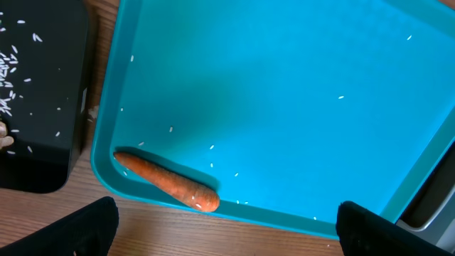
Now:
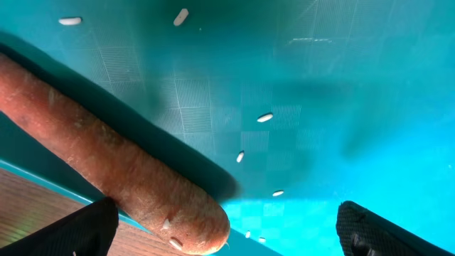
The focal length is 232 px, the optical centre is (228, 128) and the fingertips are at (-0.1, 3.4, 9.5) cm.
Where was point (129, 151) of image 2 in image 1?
[173, 175]
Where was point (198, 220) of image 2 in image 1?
[204, 194]
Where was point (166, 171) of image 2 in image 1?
[187, 180]
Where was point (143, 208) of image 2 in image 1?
[183, 193]
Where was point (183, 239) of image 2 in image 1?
[201, 202]
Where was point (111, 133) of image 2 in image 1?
[166, 170]
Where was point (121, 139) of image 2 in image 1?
[169, 171]
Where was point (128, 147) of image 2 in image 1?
[172, 173]
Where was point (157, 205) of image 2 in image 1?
[188, 191]
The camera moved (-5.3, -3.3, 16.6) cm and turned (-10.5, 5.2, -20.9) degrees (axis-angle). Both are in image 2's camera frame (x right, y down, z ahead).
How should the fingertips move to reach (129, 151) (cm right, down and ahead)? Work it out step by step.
In image 1: (173, 175)
Lens distortion: small
Corrected for the turn = (173, 175) rotated by (10.5, -5.2, 20.9) degrees = (146, 107)
Shift in y = 107 - 151 = -44 px
Pixels from centre = 107 - 128 = -21 px
Depth = (focal length * move down - pixels from centre * move ahead) / shift = (232 * (-3.3) - (-21) * 16.6) / (-44) = (-765.6 - (-348.6)) / (-44) = -417 / (-44) = 9.5 cm
Right of the camera = (x - centre x) * depth / focal length = (129 - 228) * 9.5 / 232 = -4.1 cm
Down from the camera = (y - centre y) * depth / focal length = (151 - 128) * 9.5 / 232 = 0.9 cm
Offset = (right, down, depth) - fingertips = (-4.1, 0.9, 9.5) - (-0.1, 3.4, 9.5) = (-4.0, -2.5, 0.0) cm
Between the fingers? no
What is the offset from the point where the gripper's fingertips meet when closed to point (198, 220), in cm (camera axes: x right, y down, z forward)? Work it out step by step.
In image 1: (204, 194)
Lens distortion: small
Corrected for the turn = (204, 194) rotated by (10.5, -5.2, 20.9) degrees = (170, 135)
Shift in y = 135 - 220 = -85 px
Pixels from centre = 135 - 128 = 7 px
Depth = (focal length * move down - pixels from centre * move ahead) / shift = (232 * (-3.3) - 7 * 16.6) / (-85) = (-765.6 - 116.2) / (-85) = -881.8 / (-85) = 10.4 cm
Right of the camera = (x - centre x) * depth / focal length = (198 - 228) * 10.4 / 232 = -1.3 cm
Down from the camera = (y - centre y) * depth / focal length = (220 - 128) * 10.4 / 232 = 4.1 cm
Offset = (right, down, depth) - fingertips = (-1.3, 4.1, 10.4) - (-0.1, 3.4, 9.5) = (-1.2, 0.7, 0.9) cm
Between the fingers? maybe
